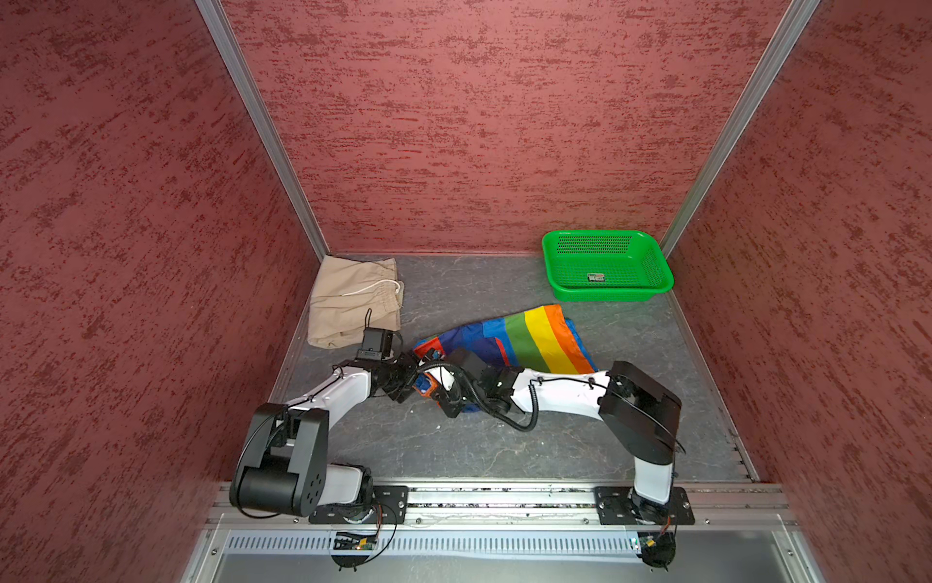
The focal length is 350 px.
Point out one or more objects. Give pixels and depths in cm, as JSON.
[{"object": "green plastic basket", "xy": [625, 266], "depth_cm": 121.2}]
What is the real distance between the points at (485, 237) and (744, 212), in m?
0.729
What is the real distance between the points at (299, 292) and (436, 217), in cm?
50.1
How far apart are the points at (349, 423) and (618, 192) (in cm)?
99.6
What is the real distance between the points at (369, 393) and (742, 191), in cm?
101.7
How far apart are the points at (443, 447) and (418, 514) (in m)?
0.143
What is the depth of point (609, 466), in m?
0.811
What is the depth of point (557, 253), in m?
1.219
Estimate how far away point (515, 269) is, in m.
1.210
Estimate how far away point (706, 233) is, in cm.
104.6
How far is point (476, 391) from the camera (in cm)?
66.9
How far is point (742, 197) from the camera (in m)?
0.907
